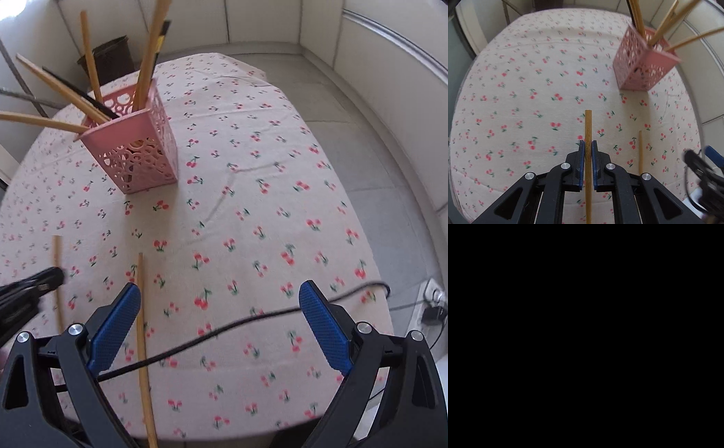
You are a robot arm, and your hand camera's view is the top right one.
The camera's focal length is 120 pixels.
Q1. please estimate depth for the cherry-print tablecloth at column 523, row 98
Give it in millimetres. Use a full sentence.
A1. The distance between the lens and the cherry-print tablecloth at column 523, row 98 is 169 mm.

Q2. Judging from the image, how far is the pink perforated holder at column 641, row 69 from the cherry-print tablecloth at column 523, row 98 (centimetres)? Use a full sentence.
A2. The cherry-print tablecloth at column 523, row 98 lies at a distance from the pink perforated holder at column 641, row 69 of about 18.8 cm.

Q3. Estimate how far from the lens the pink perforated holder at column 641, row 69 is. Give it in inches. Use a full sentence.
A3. The pink perforated holder at column 641, row 69 appears at a camera distance of 5.7 in.

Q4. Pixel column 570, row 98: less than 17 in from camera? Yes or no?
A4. Yes.

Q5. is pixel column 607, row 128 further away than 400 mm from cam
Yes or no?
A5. No.

